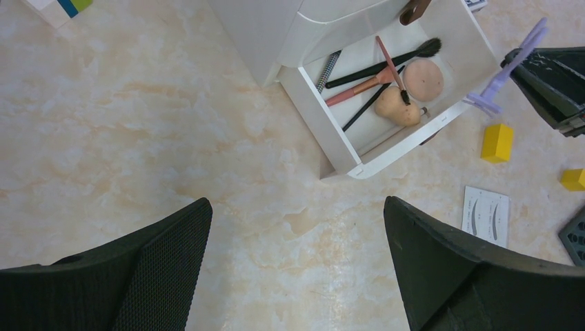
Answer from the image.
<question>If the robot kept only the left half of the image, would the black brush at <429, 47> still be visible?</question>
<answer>no</answer>
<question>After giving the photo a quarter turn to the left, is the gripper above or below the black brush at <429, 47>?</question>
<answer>below</answer>
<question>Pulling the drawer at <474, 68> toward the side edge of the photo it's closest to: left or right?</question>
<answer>right</answer>
